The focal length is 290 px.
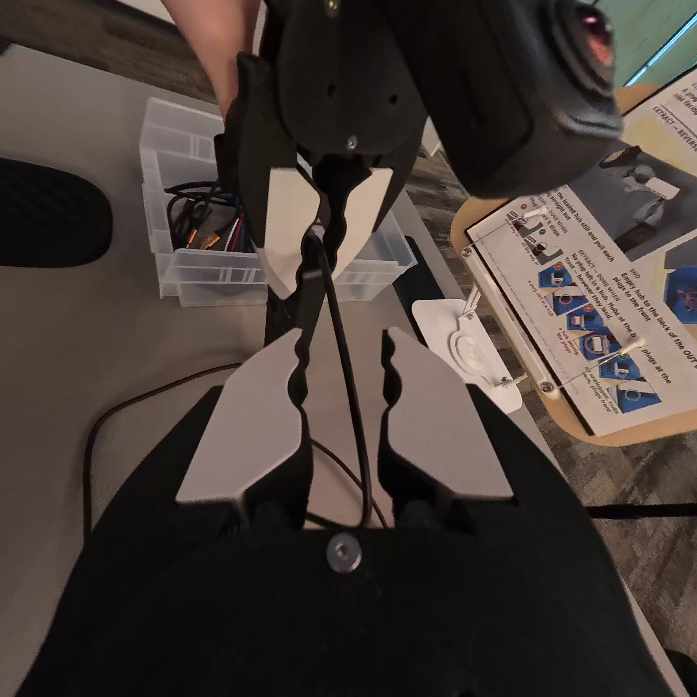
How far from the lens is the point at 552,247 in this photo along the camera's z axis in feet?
1.110

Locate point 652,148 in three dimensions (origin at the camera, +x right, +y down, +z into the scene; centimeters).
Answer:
(30.1, -19.8, 28.9)

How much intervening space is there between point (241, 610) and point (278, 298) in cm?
19.4

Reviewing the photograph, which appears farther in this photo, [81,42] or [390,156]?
[81,42]

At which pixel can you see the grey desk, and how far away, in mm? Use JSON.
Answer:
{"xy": [94, 320], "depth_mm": 281}

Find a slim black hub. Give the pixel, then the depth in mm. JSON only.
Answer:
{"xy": [307, 298], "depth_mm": 197}

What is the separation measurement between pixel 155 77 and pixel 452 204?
7.462ft

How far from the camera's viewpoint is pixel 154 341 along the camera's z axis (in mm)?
297

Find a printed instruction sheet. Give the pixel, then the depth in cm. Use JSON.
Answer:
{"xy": [588, 301], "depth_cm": 31.6}

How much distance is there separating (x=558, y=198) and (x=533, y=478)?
0.393 meters

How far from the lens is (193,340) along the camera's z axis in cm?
31.5

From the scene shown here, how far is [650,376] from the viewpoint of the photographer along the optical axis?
283 mm

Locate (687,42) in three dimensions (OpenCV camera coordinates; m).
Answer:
(3.973, -3.590, 3.432)

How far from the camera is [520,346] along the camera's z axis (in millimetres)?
338

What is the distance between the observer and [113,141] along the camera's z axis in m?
0.389

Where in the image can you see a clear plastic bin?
[211,264]

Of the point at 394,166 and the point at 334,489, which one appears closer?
the point at 394,166

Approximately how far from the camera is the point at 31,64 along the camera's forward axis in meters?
0.388

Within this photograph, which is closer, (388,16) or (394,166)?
(388,16)

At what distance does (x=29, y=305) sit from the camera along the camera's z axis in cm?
26.4

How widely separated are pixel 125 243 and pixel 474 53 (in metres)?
0.392
